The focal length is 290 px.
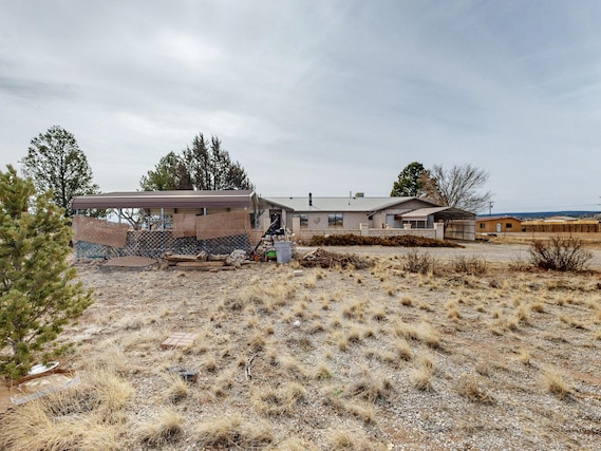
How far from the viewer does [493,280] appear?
8.76 m

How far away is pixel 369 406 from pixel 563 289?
821 centimetres

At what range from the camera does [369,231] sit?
23.0m

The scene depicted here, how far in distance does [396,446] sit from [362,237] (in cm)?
1972

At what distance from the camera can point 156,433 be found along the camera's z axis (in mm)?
2657

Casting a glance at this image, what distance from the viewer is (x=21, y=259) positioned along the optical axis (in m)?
3.28

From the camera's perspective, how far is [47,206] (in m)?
3.48

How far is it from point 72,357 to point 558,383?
247 inches

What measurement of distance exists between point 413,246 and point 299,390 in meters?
18.3

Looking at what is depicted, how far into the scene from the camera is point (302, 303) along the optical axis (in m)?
6.69

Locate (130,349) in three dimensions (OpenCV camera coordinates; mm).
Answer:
(-2612, 1905, 4554)

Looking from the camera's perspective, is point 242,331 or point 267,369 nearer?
point 267,369

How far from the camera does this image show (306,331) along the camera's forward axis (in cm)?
527

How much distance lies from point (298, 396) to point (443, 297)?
559cm

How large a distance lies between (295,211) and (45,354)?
24.1 meters

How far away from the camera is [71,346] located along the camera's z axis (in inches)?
142

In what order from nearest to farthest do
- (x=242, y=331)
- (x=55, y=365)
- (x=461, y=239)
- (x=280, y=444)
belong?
(x=280, y=444), (x=55, y=365), (x=242, y=331), (x=461, y=239)

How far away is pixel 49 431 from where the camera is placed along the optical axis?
259 cm

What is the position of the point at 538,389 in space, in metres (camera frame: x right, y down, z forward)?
(2.80, 1.93, 3.41)

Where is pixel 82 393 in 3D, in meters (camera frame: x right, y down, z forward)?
(-2.38, 1.84, 3.25)

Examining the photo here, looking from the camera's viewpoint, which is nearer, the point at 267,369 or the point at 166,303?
the point at 267,369

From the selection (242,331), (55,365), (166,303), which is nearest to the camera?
(55,365)
